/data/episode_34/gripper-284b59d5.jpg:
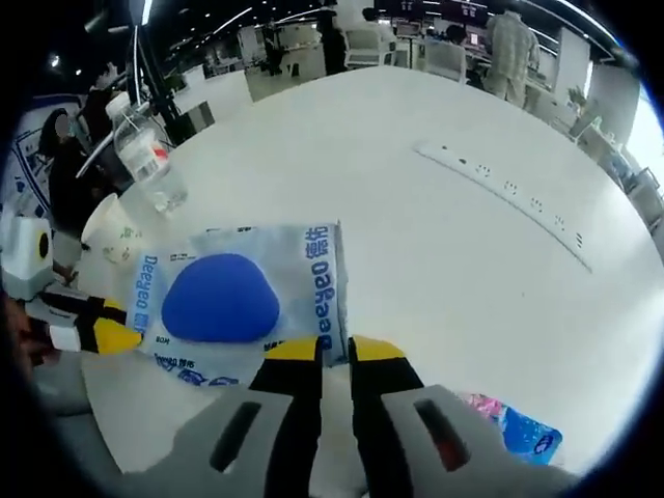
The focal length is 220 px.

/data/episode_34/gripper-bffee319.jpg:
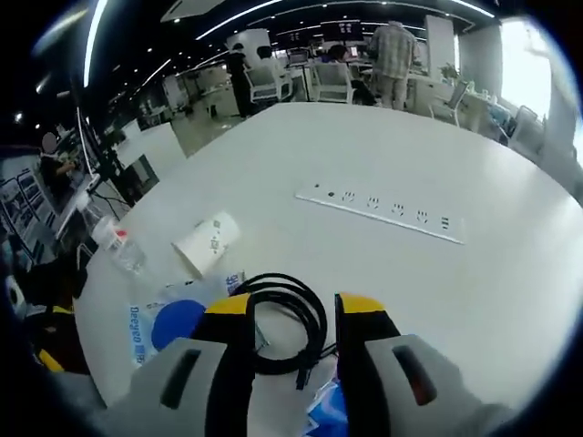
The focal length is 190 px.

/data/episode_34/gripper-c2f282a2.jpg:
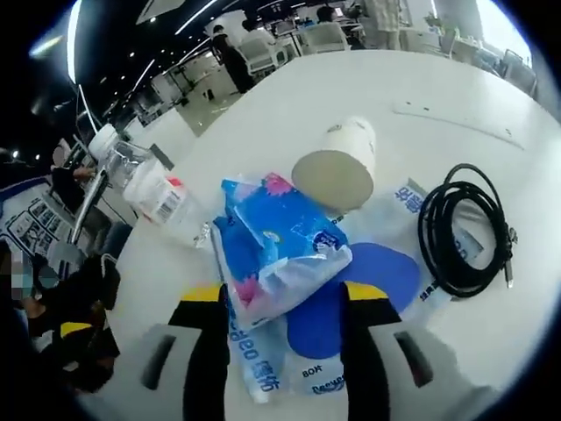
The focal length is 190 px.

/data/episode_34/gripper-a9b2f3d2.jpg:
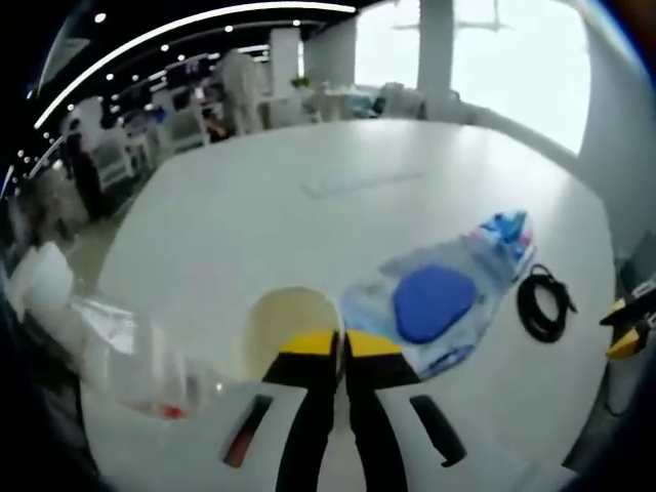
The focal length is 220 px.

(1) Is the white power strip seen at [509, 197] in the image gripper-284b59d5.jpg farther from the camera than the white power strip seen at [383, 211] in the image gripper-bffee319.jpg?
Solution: No.
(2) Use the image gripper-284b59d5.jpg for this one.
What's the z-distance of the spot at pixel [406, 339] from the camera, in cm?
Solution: 12.7 cm.
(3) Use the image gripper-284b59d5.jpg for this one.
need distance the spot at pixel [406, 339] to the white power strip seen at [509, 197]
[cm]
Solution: 20.3 cm.
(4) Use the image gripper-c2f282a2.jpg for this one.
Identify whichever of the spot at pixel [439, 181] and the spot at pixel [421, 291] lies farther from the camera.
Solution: The spot at pixel [439, 181].
